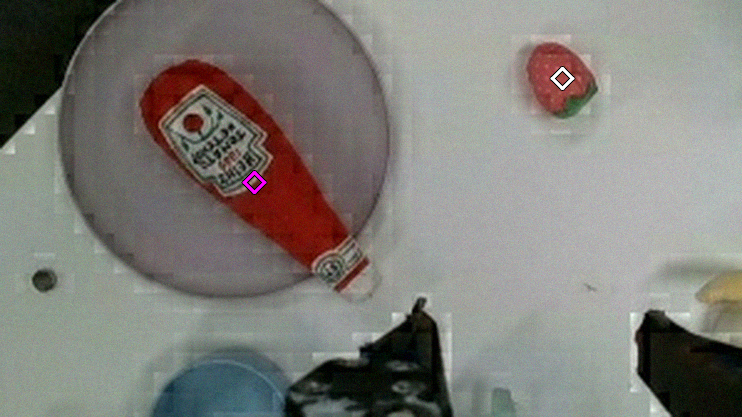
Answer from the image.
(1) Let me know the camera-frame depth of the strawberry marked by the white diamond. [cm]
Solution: 58
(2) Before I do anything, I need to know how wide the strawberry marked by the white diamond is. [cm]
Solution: 6
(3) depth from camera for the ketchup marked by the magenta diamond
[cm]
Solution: 53
